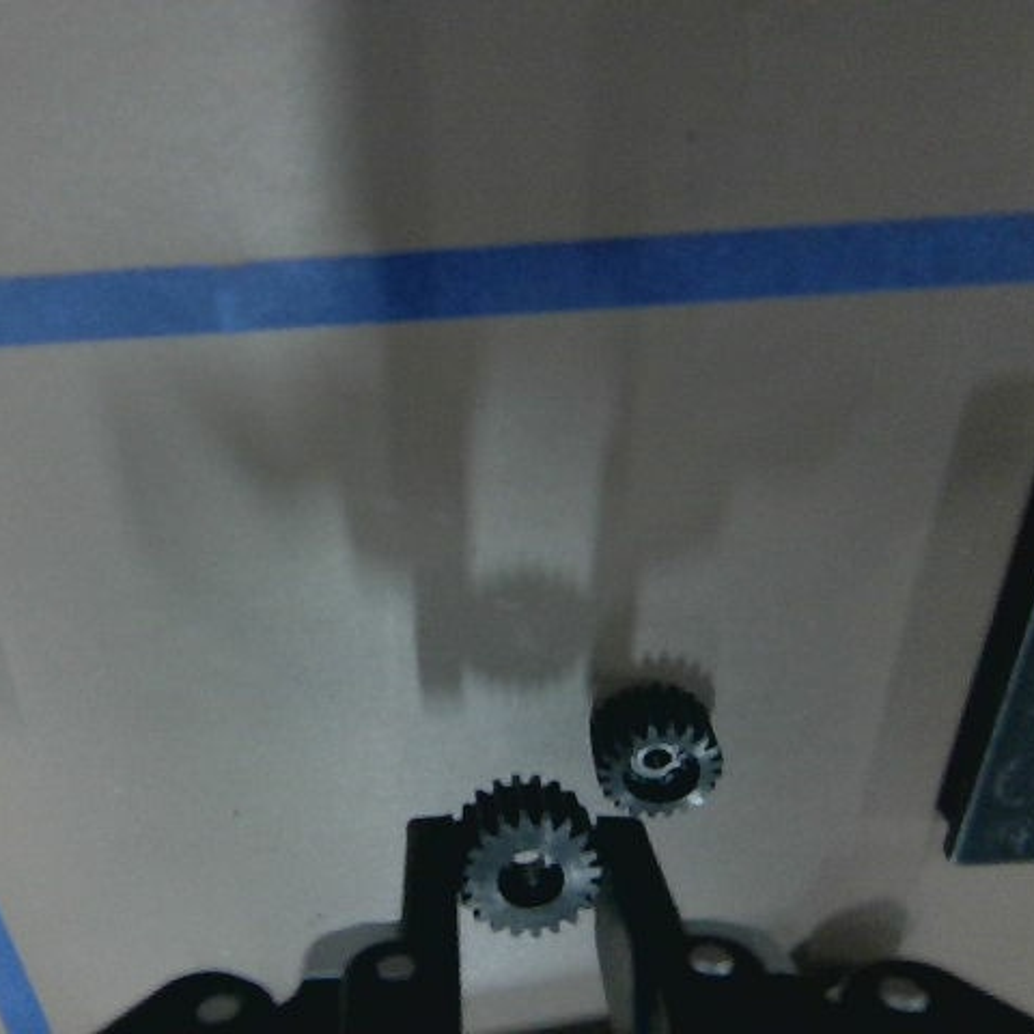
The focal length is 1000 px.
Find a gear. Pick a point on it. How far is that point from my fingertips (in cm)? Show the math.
Where the fingertips would meet: at (524, 879), depth ≈ 16.0 cm
Gear: at (531, 860), depth ≈ 14.3 cm
Ahead = object depth - fingertip depth = 14.3 - 16.0 = -1.7 cm
Right of the fingertips ≈ 0.0 cm
Down from the fingertips ≈ -0.9 cm
Distance = sqrt(ahead^2 + right^2 + down^2) = sqrt((-1.7)^2 + 0.0^2 + (-0.9)^2) = 1.9 cm
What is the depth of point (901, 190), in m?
0.133
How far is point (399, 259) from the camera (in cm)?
13.6
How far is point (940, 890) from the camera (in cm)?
20.3
